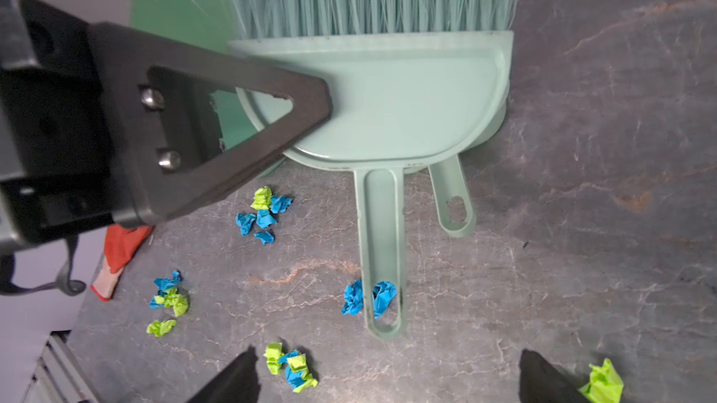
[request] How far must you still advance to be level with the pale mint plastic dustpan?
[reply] around 74 millimeters
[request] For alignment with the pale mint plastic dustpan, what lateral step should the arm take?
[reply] 14 millimeters to the right
